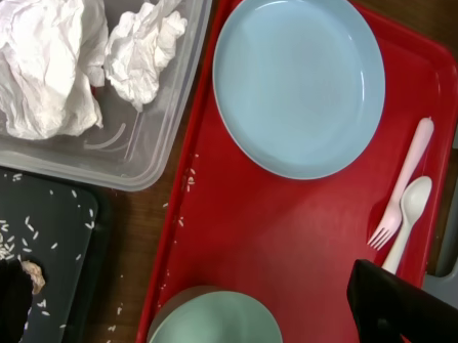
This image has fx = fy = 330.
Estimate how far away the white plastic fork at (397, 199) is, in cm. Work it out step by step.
Real size ≈ 15.5 cm
Edge pixels: (377, 249), (431, 121)
Size in the image = √((431 − 377)² + (249 − 121)²) = 139 px
Distance = focal length × real size ÷ size in the image = 330 × 15.5 ÷ 139 = 36.8 cm
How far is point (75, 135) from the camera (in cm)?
26.2
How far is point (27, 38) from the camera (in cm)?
22.2
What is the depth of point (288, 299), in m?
0.330
